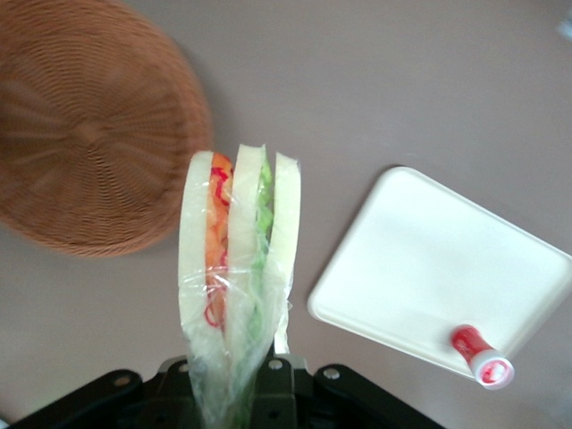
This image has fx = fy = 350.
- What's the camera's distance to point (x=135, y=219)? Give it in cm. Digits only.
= 44.6
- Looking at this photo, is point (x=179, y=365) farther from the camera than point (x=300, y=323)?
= Nope
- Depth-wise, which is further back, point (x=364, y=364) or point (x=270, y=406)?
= point (x=364, y=364)
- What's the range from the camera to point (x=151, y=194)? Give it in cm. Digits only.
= 44.9
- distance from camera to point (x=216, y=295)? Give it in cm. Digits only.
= 12.5
